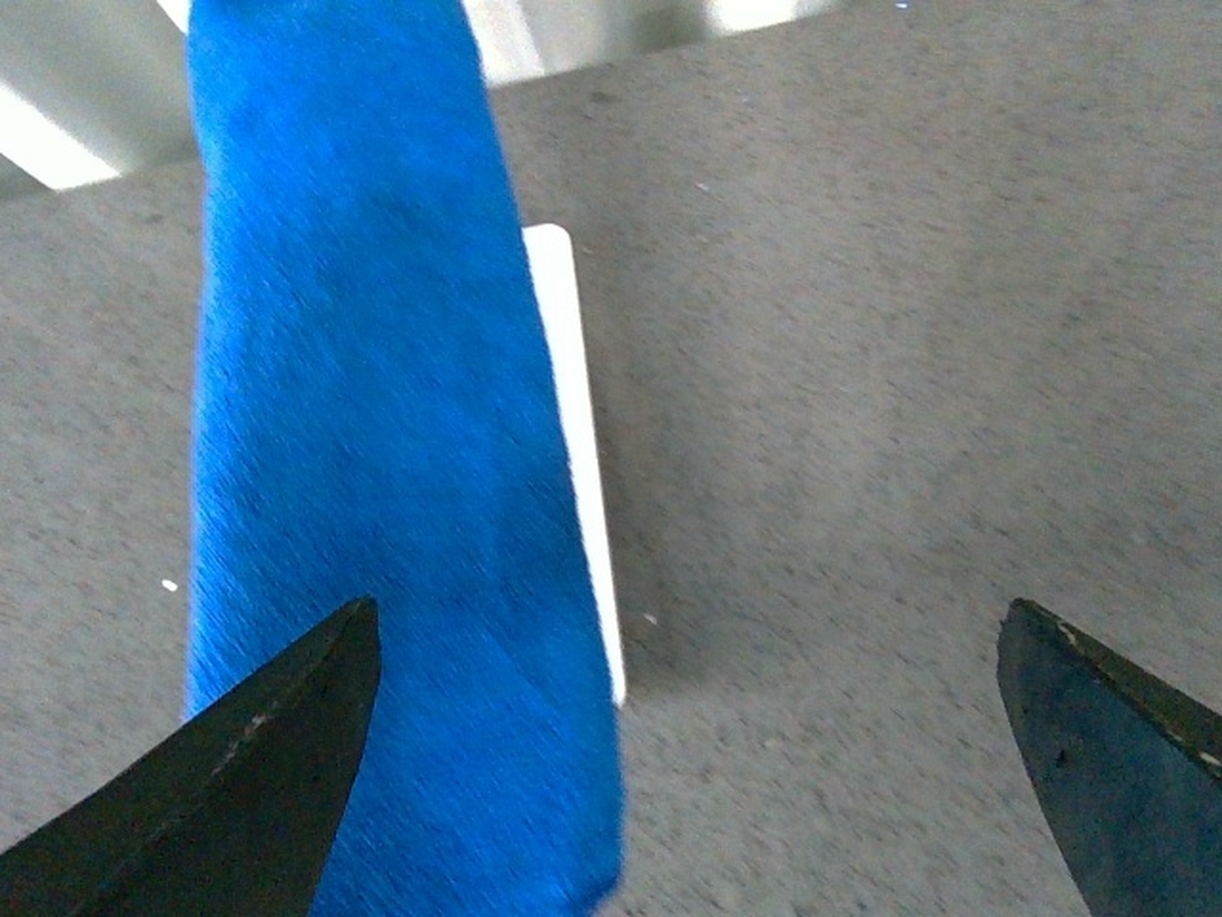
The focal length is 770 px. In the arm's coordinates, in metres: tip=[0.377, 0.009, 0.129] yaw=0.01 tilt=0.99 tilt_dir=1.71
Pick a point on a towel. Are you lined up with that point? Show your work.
Towel: at (379, 457)
Going straight down, the gripper lands at: (729, 774)
Offset right in the picture ≈ -0.072 m
Offset up in the picture ≈ 0.054 m
Picture right, in the arm's axes = (cos(yaw), sin(yaw)) = (cos(0.01), sin(0.01)) = (1.000, 0.010)
Picture up, in the arm's axes = (-sin(yaw), cos(yaw)) = (-0.010, 1.000)
Move = offset right × picture right + offset up × picture up = -0.072 × (1.000, 0.010) + 0.054 × (-0.010, 1.000) = (-0.073, 0.053) m
Target = tip + move = (0.377, 0.009) + (-0.073, 0.053) = (0.304, 0.062) m
Distance to move = √((-0.073)² + 0.053²) = 0.090 m
Lined up (within 0.02 m)? 0.090 ≥ 0.02, so no
